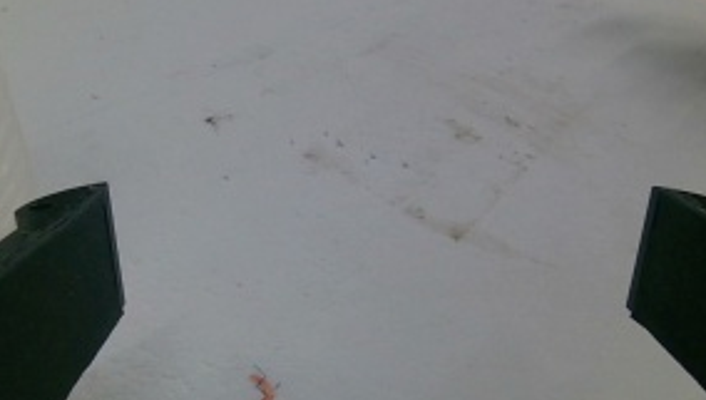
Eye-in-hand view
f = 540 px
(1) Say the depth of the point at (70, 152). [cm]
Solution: 20.4 centimetres
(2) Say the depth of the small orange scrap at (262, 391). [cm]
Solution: 13.5 centimetres
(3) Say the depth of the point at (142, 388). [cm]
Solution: 13.1 centimetres
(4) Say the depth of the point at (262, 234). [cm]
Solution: 18.0 centimetres
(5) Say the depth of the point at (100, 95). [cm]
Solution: 24.1 centimetres
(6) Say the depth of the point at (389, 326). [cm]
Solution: 15.7 centimetres
